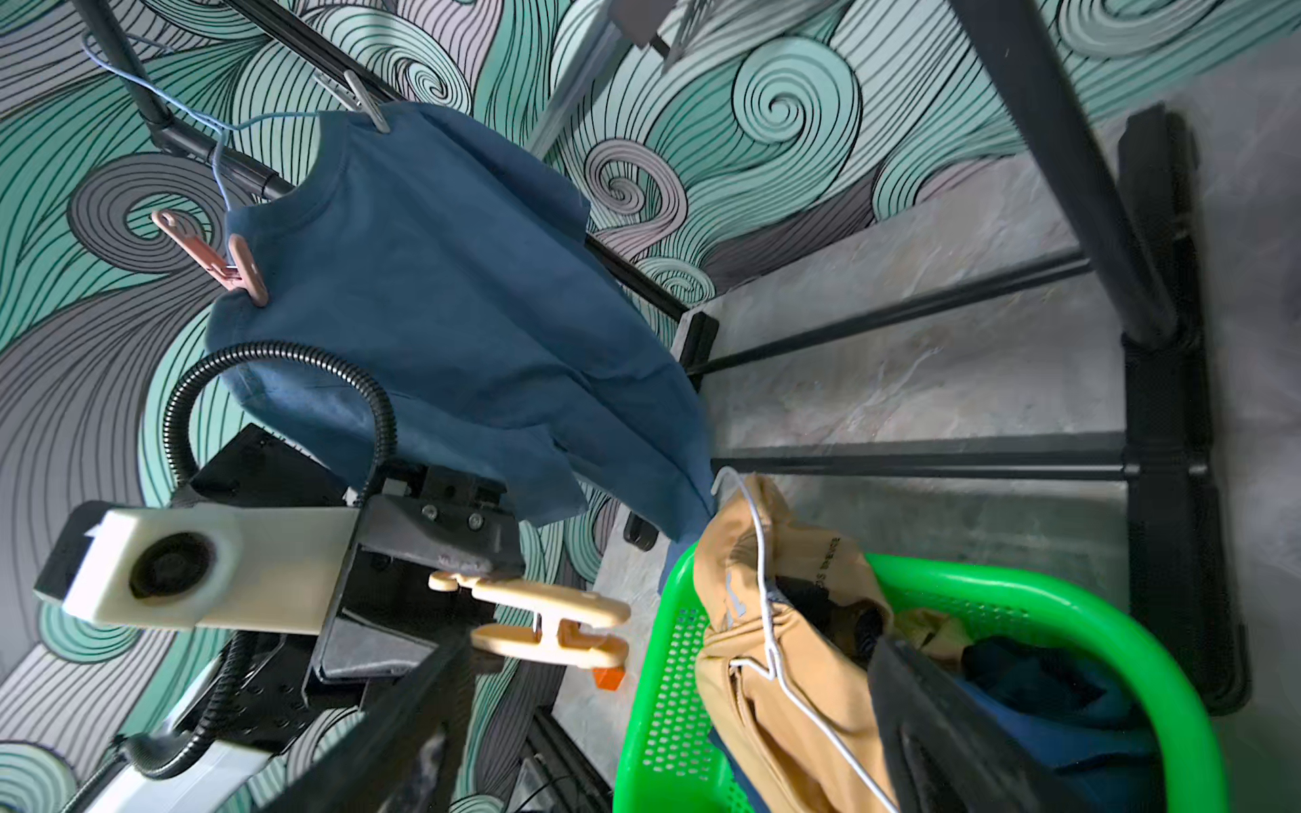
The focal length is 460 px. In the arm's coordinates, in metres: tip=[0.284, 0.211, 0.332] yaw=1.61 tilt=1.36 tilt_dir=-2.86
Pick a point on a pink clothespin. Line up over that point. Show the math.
Pink clothespin: at (241, 275)
Where the gripper would land: (1121, 810)
Offset right in the picture: about -0.246 m
Offset up in the picture: about 0.252 m
Picture right, in the arm's axes = (cos(yaw), sin(yaw)) = (cos(1.61), sin(1.61)) = (-0.039, 0.999)
Picture up, in the arm's axes = (-sin(yaw), cos(yaw)) = (-0.999, -0.039)
Move = offset right * picture right + offset up * picture up = -0.246 * (-0.039, 0.999) + 0.252 * (-0.999, -0.039) = (-0.242, -0.256) m
Goal = tip + move = (0.284, 0.211) + (-0.242, -0.256) = (0.042, -0.045) m
Distance to move = sqrt((-0.242)^2 + (-0.256)^2) = 0.352 m
Lined up to begin with (within 0.02 m)? 0.352 >= 0.02, so no
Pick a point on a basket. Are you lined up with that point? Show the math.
Basket: at (675, 774)
Where the gripper would land: (1121, 810)
Offset right in the picture: about -0.316 m
Offset up in the picture: about 0.042 m
Picture right, in the arm's axes = (cos(yaw), sin(yaw)) = (cos(1.61), sin(1.61)) = (-0.039, 0.999)
Picture up, in the arm's axes = (-sin(yaw), cos(yaw)) = (-0.999, -0.039)
Move = offset right * picture right + offset up * picture up = -0.316 * (-0.039, 0.999) + 0.042 * (-0.999, -0.039) = (-0.030, -0.317) m
Goal = tip + move = (0.284, 0.211) + (-0.030, -0.317) = (0.254, -0.106) m
Distance to move = sqrt((-0.030)^2 + (-0.317)^2) = 0.318 m
Lined up (within 0.02 m)? 0.318 >= 0.02, so no
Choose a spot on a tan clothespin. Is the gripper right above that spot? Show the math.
Tan clothespin: at (566, 608)
Where the gripper would land: (1121, 810)
Offset right in the picture: about -0.060 m
Offset up in the picture: about 0.031 m
Picture right, in the arm's axes = (cos(yaw), sin(yaw)) = (cos(1.61), sin(1.61)) = (-0.039, 0.999)
Picture up, in the arm's axes = (-sin(yaw), cos(yaw)) = (-0.999, -0.039)
Move = offset right * picture right + offset up * picture up = -0.060 * (-0.039, 0.999) + 0.031 * (-0.999, -0.039) = (-0.029, -0.061) m
Goal = tip + move = (0.284, 0.211) + (-0.029, -0.061) = (0.255, 0.150) m
Distance to move = sqrt((-0.029)^2 + (-0.061)^2) = 0.068 m
Lined up (within 0.02 m)? 0.068 >= 0.02, so no
